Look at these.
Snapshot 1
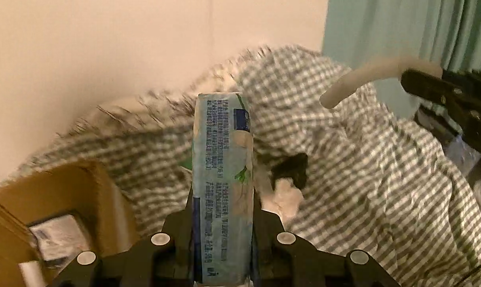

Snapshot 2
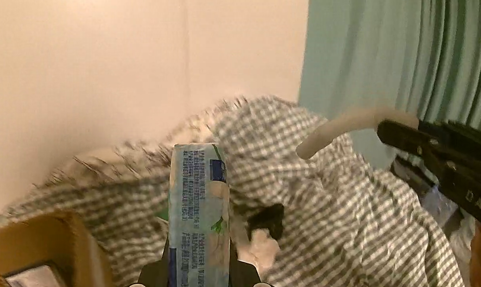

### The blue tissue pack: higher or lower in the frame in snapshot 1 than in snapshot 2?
Higher.

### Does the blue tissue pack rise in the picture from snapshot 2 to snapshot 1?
Yes.

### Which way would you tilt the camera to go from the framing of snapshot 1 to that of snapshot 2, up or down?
Up.

